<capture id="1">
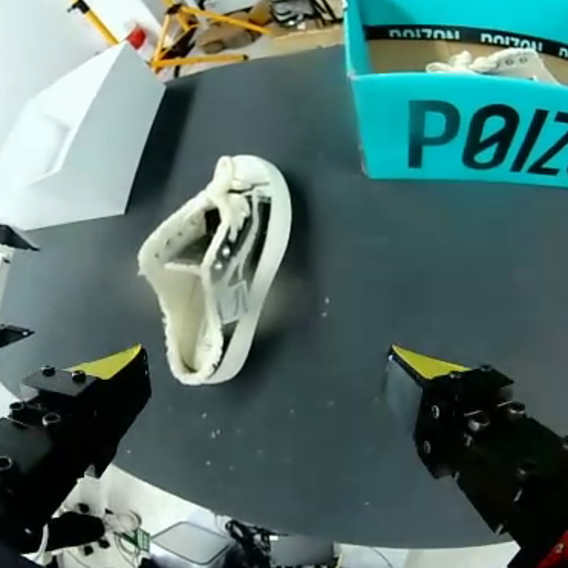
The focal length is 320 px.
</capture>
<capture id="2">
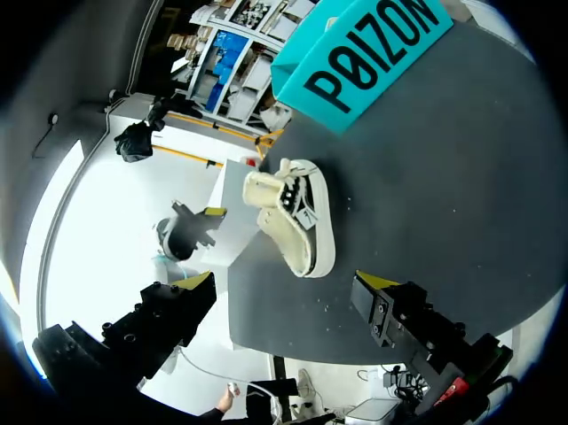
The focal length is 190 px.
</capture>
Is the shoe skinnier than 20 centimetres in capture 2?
yes
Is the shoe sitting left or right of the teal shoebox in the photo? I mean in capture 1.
left
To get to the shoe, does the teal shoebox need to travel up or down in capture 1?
down
